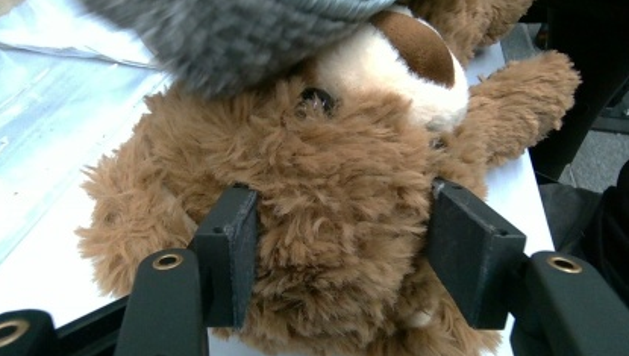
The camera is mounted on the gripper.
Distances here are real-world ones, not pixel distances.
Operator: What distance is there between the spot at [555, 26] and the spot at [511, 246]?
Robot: 36.4 centimetres
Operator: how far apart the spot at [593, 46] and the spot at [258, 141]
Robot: 38.7 centimetres
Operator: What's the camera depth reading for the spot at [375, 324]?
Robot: 8.8 centimetres
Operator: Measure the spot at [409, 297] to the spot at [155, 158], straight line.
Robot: 8.4 centimetres
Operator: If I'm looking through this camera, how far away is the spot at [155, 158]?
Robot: 9.7 centimetres
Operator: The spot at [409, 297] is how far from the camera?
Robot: 9.2 centimetres
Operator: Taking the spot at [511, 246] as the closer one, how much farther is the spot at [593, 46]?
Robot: 25.3 centimetres
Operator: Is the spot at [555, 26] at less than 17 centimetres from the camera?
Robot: no
